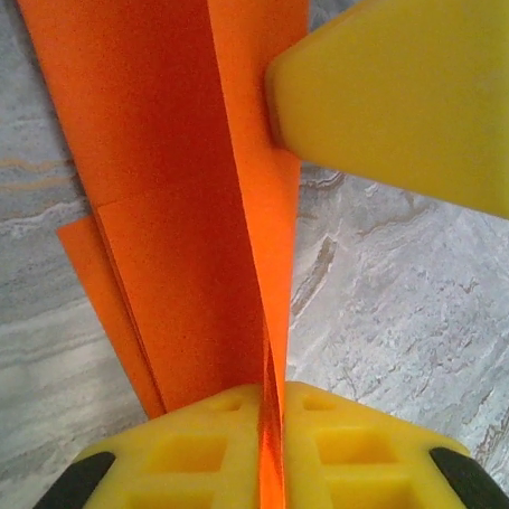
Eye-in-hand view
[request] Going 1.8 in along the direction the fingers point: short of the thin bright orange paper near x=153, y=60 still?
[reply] no
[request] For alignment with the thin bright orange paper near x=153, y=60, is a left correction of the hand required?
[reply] yes
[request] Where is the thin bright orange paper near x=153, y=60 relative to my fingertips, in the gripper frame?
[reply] left by 0.9 in, up by 2.6 in and forward by 0.8 in
